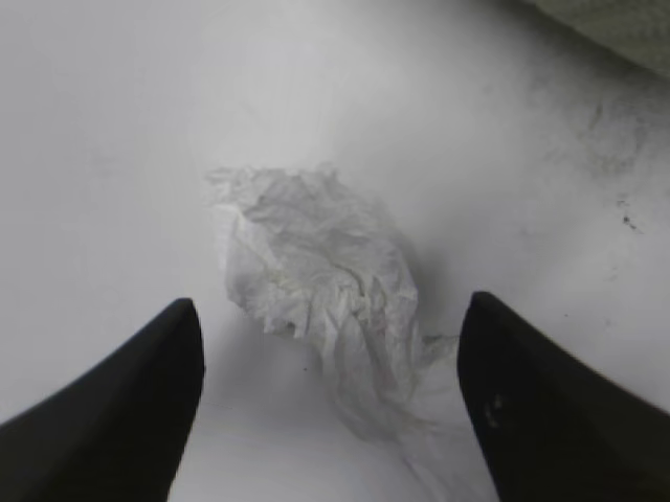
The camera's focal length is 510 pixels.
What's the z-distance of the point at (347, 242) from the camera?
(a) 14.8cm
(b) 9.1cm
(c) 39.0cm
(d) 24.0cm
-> a
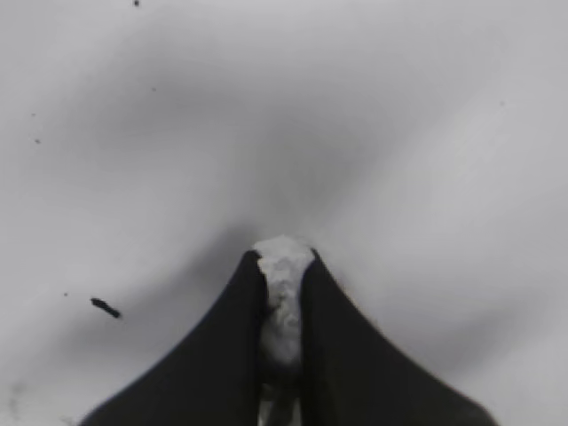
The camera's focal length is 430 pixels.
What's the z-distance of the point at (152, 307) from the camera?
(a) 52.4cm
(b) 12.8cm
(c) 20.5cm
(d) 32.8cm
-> b
